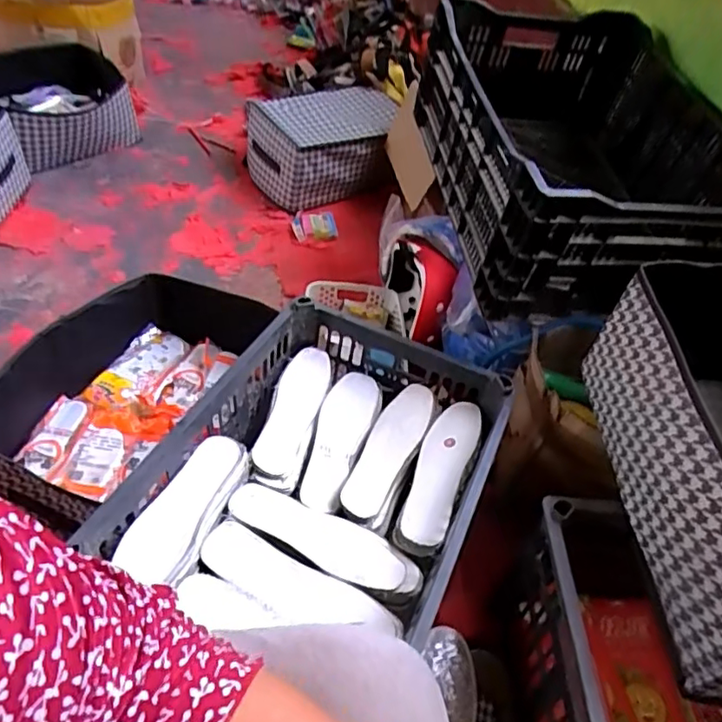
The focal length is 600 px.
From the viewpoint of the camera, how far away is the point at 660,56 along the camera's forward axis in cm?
116.7

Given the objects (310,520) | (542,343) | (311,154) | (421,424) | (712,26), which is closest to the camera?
(310,520)

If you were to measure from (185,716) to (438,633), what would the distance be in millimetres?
567

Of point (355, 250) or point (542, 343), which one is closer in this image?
point (542, 343)

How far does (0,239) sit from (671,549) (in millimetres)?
1486

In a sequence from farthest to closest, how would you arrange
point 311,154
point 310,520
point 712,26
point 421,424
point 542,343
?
1. point 311,154
2. point 712,26
3. point 542,343
4. point 421,424
5. point 310,520

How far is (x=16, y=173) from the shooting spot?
4.826 feet

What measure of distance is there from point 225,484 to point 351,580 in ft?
0.600

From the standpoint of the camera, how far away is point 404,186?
133.2 centimetres

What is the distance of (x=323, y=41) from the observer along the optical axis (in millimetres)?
2046

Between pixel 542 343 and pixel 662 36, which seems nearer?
pixel 542 343

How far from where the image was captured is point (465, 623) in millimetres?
839

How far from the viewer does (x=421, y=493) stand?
743 mm

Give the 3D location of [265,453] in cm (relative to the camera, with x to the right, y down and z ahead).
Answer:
(-12.4, 12.0, 77.3)

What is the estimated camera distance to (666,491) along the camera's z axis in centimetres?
59.2

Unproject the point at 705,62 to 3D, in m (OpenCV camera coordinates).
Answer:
(0.615, -0.533, 1.067)

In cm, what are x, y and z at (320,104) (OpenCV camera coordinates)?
(-11.0, -70.3, 163.7)

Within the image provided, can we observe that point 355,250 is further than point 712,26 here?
Yes

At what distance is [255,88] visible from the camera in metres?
2.154

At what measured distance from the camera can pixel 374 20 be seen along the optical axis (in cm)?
199.6

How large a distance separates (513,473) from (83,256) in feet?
3.536

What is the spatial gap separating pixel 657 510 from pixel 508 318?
1.216 ft

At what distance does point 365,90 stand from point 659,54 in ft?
2.546
